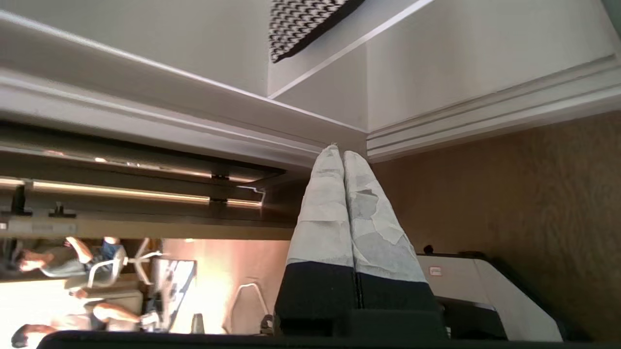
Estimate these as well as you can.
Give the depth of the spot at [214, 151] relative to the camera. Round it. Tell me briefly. About 106 cm.
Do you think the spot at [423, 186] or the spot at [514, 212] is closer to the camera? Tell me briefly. the spot at [514, 212]
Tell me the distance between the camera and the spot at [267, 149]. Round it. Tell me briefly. 98 cm.
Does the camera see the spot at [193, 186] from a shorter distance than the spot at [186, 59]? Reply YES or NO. NO
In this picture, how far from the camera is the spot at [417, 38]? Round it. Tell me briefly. Maybe 106 cm.
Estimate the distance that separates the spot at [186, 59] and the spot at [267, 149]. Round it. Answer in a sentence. That's roughly 34 cm.
